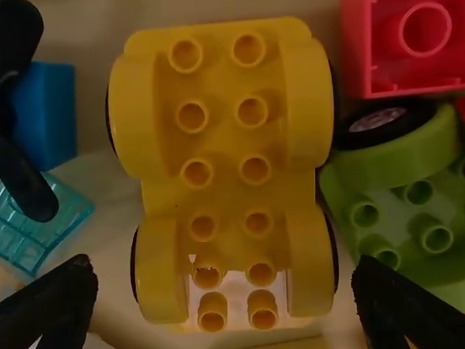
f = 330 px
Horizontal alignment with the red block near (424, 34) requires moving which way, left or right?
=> right
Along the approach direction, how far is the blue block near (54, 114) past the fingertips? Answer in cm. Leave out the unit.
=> 2.5
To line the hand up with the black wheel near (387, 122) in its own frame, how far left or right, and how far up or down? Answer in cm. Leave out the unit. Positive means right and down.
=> 4.5, -4.1
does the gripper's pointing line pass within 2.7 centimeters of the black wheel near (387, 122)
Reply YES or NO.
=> NO
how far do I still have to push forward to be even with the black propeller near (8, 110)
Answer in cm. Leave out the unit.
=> 1.9
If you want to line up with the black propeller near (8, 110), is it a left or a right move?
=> left
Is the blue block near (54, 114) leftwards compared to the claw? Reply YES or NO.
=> YES
